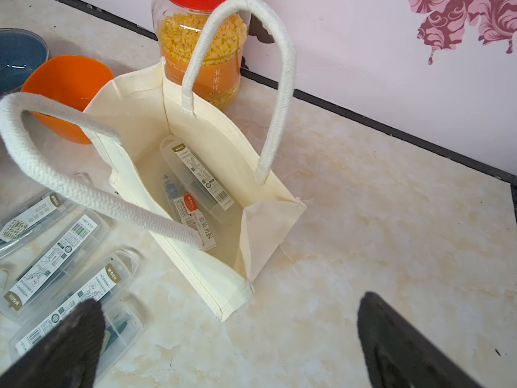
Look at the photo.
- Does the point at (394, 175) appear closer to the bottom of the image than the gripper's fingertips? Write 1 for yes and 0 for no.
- 0
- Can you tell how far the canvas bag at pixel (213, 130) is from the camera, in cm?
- 33.3 cm
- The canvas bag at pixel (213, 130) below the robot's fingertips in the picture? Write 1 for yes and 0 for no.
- 0
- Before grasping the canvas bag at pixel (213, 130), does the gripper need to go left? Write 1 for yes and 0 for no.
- 1
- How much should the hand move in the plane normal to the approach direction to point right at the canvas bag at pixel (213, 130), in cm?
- left by 2.4 cm; down by 3.6 cm
